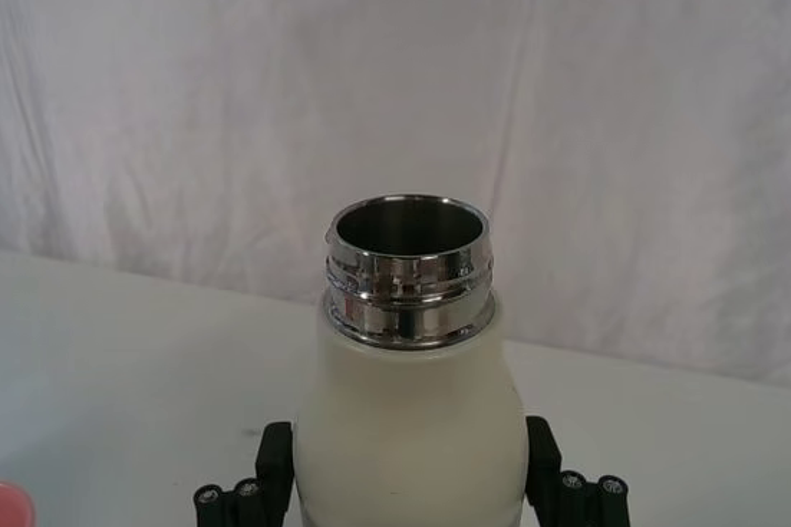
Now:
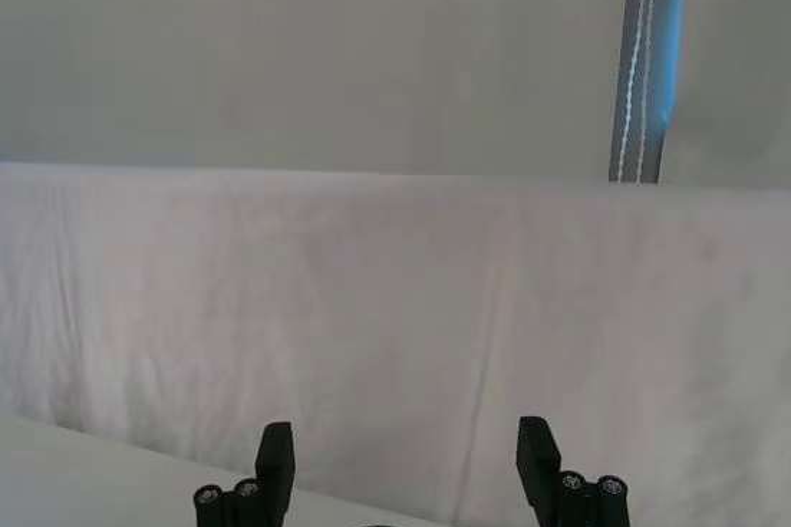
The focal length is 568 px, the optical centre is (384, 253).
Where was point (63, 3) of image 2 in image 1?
out of view
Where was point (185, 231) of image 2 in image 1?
[156, 24]
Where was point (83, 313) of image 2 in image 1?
[51, 134]
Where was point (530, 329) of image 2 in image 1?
[557, 114]
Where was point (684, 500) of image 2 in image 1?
[712, 299]
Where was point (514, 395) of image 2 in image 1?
[535, 193]
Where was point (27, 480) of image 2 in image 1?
[9, 302]
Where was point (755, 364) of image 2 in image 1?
out of view
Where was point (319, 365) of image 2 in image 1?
[317, 174]
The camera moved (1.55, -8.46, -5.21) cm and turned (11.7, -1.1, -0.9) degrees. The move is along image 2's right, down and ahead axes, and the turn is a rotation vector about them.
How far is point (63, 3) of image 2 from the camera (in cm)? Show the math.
In image 1: out of view, so can't triangulate
Depth by eye ≈ 95.3 cm
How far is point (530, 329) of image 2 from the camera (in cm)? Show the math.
In image 1: (557, 114)
Lens distortion: small
With the camera's turn undone = (557, 114) rotated by (-11.7, 1.1, 0.9) degrees = (565, 235)
Shift in y = 235 - 329 = -94 px
Pixels from centre = 235 - 253 = -18 px
Depth = (focal length × move down - pixels from centre × move ahead) / shift = (568 × (-8.46) - (-18) × (-5.21)) / (-94) = (-4805.28 - 93.78) / (-94) = -4899.06 / (-94) = 52.1 cm
